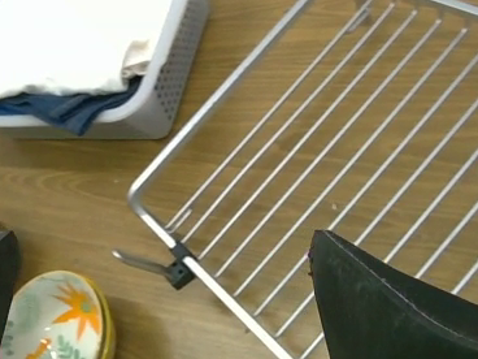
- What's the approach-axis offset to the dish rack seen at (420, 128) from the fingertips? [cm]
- Around 23.4 cm
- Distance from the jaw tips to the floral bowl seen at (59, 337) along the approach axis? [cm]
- Around 11.7 cm
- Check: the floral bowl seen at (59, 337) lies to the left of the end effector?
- Yes
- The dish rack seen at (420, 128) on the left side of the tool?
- No
